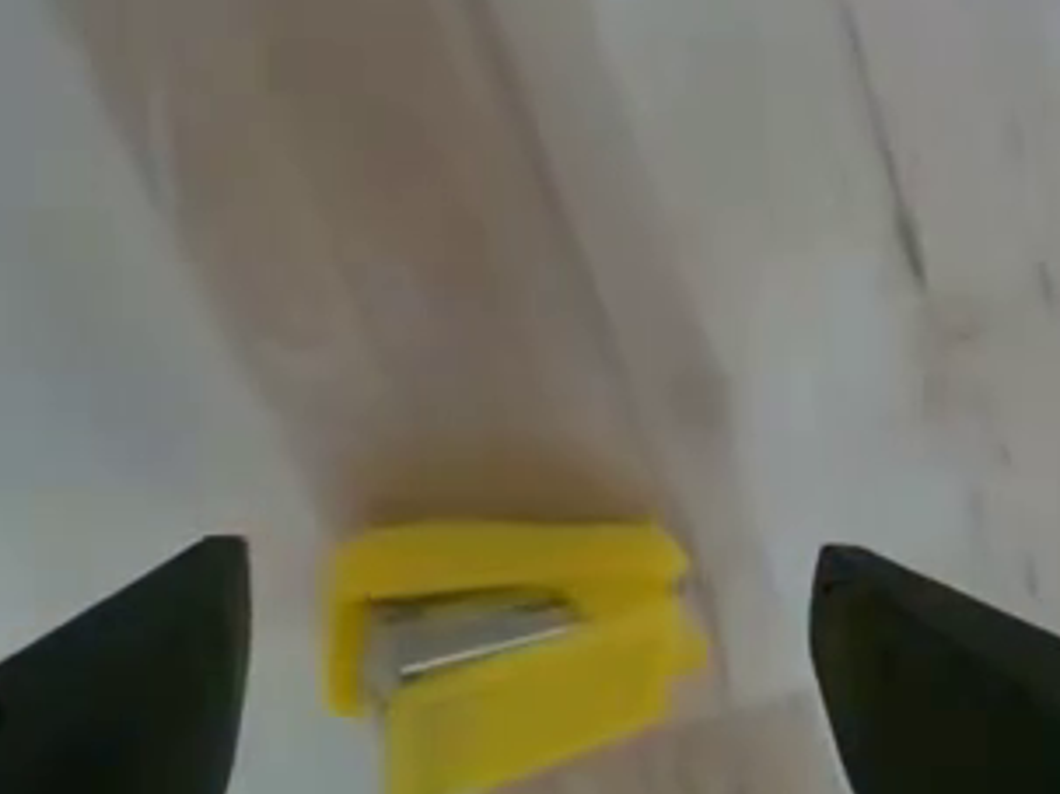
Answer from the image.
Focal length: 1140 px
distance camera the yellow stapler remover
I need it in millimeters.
About 114 millimeters.

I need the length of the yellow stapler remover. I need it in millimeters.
About 41 millimeters.

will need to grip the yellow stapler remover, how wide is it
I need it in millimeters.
About 26 millimeters.

